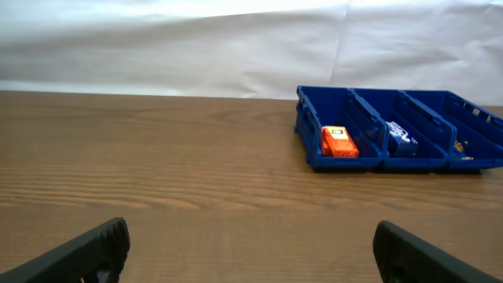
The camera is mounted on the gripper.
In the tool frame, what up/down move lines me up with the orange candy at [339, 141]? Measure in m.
down: 0.095 metres
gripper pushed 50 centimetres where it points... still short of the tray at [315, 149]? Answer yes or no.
no
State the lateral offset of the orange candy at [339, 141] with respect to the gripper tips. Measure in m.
right: 0.121 metres
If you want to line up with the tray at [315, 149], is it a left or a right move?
right
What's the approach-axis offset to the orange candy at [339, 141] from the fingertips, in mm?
277 millimetres
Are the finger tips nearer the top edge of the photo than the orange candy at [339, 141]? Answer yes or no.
no
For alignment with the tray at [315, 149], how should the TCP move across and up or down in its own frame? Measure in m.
right: 0.083 metres, down: 0.099 metres
